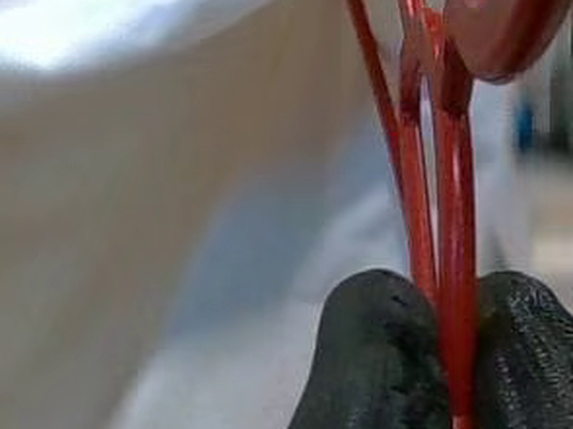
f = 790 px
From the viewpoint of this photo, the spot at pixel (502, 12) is 6.2 centimetres away.
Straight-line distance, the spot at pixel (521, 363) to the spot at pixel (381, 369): 1.3 centimetres.
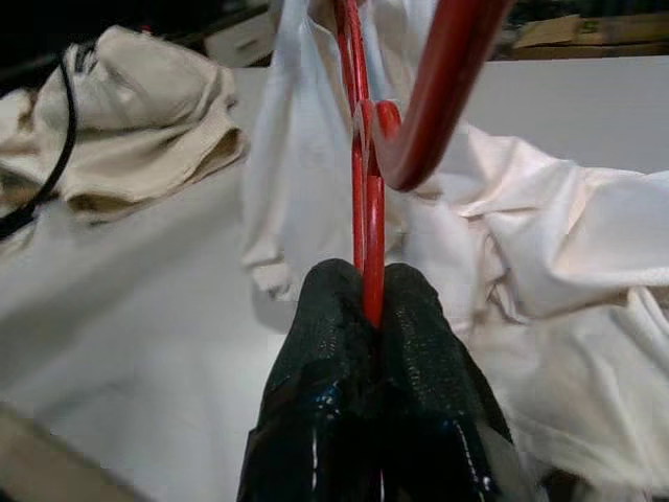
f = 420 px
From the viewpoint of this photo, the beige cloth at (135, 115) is 62.0 centimetres away.
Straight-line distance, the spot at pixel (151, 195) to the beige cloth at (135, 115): 18.4 centimetres.
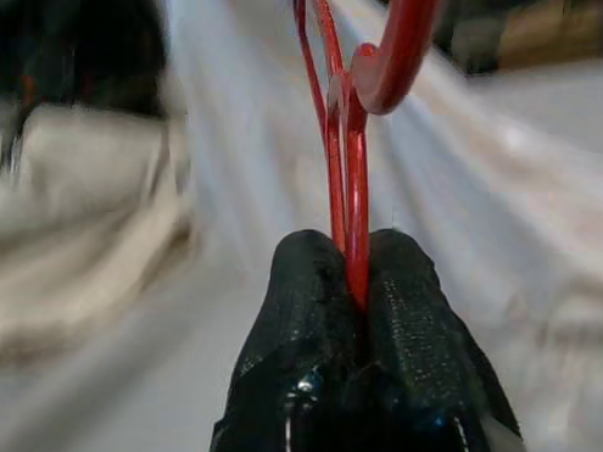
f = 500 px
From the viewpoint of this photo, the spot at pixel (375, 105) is 6.4 centimetres away.
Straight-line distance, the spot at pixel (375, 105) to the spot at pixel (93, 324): 49.8 centimetres.
